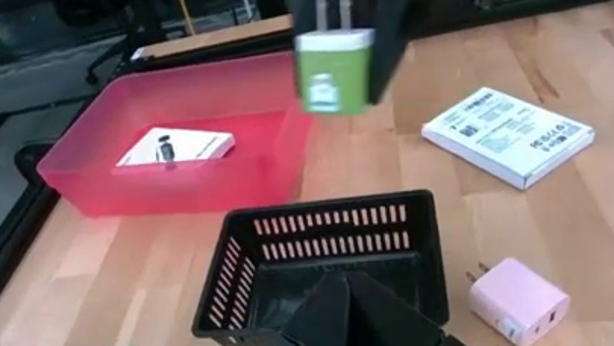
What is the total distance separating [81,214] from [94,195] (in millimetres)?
53

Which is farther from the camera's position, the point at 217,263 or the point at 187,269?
the point at 187,269

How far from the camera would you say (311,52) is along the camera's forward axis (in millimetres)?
243

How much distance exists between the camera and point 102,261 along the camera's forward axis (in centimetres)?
45.0

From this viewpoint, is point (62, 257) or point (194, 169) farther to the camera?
point (62, 257)

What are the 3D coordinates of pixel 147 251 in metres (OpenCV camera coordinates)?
(-0.147, 0.072, 0.447)

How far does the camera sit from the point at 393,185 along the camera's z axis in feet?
1.442

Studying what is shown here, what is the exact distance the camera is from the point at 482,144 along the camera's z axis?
0.429m

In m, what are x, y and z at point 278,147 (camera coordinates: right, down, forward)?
(-0.025, -0.021, 0.421)

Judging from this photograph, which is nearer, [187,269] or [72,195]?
[187,269]

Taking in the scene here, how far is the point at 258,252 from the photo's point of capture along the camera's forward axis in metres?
0.384

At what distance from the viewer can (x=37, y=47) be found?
356.6cm

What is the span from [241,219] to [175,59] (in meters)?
0.474

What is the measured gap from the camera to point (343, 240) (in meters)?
0.380

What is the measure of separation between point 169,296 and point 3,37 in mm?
3902

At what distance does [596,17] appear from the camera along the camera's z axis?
0.588m

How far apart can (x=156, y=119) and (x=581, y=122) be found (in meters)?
0.471
